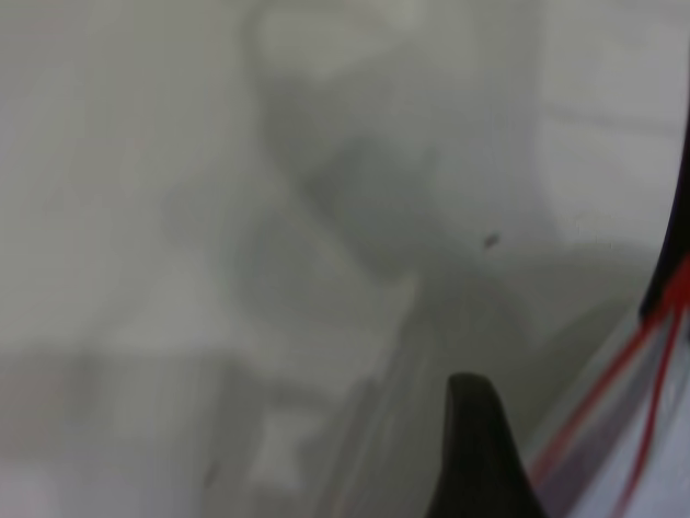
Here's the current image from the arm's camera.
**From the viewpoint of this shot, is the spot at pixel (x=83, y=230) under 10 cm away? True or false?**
false

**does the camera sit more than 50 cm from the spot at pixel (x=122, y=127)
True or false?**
false

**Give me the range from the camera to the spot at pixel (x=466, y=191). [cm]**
Somewhere near 29.5 cm.

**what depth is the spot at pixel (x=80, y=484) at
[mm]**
About 226 mm from the camera.

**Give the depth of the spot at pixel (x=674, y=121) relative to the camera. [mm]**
It's about 339 mm away.

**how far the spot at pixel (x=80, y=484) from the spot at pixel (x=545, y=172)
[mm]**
My estimate is 230 mm.

